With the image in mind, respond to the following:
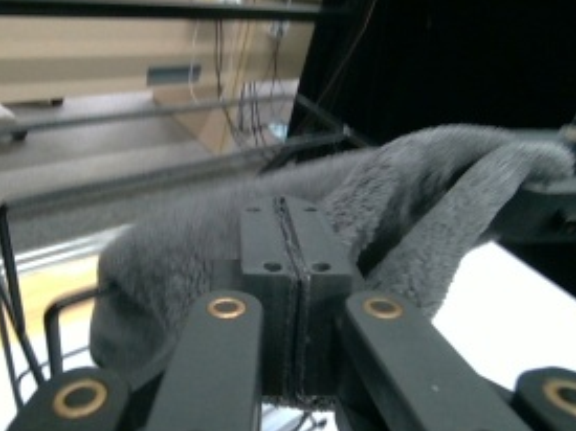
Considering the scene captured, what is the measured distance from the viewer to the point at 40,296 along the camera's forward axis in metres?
0.45

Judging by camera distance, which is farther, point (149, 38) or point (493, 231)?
point (149, 38)

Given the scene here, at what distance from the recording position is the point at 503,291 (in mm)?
661

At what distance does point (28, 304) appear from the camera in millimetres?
435

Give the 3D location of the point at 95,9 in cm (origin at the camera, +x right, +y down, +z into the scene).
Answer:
(-41.6, -44.7, 92.9)

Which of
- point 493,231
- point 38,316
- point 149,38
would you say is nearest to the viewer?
point 493,231

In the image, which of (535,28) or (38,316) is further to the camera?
(535,28)

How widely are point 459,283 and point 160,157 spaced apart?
1431mm

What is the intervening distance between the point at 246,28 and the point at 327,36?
32.3cm

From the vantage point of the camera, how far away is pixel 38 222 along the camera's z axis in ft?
4.55

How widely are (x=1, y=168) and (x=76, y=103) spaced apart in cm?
59.5

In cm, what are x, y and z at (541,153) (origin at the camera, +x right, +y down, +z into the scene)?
(8.6, -2.1, 16.8)

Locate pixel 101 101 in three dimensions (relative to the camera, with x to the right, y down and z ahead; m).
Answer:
(-0.879, -0.539, 2.042)

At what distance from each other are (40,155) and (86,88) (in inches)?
15.60

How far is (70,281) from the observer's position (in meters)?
0.47

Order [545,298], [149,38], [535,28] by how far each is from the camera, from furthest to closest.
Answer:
[149,38]
[535,28]
[545,298]

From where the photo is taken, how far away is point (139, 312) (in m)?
0.15

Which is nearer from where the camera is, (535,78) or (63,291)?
(63,291)

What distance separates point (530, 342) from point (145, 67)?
53.15 inches

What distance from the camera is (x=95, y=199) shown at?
1556 mm

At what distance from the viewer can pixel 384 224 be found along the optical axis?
0.15 metres

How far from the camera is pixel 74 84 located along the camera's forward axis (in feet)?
4.42

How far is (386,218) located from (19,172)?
5.467ft
